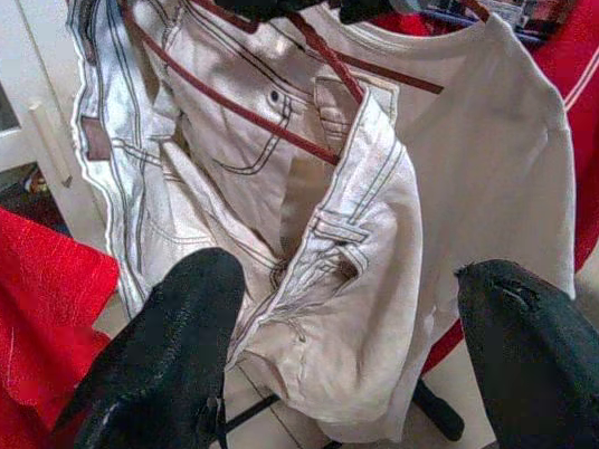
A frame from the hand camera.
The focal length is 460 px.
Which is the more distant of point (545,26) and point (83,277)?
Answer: point (545,26)
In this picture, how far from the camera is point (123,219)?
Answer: 369 mm
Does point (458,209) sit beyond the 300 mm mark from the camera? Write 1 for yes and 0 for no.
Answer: 1
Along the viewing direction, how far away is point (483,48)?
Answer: 319 mm
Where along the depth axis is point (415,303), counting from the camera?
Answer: 372 mm
